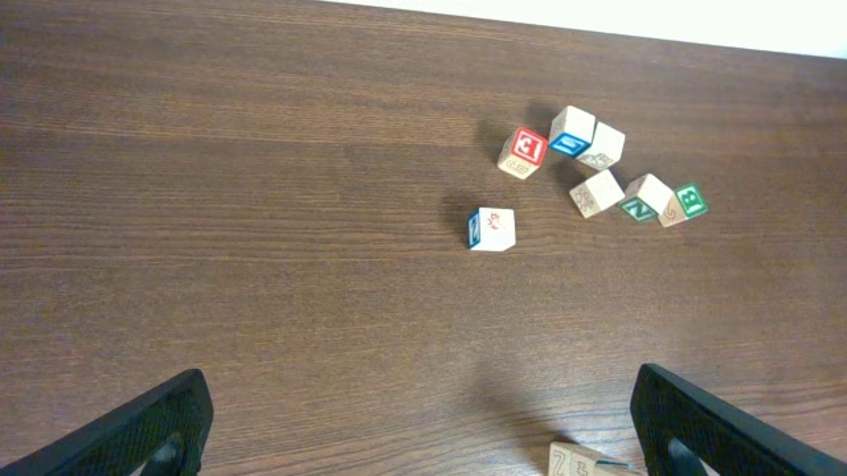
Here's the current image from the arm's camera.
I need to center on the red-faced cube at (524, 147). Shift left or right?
Pretty sure it's right.
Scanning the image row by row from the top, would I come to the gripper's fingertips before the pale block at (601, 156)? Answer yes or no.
No.
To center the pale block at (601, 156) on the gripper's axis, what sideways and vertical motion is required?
Shift 16.9 cm right and 3.7 cm down.
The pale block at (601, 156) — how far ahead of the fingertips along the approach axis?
The pale block at (601, 156) is 33.2 cm ahead.
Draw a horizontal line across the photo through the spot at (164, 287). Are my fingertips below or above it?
In the photo, the fingertips are below the spot at (164, 287).
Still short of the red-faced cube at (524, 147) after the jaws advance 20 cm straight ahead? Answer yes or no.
yes
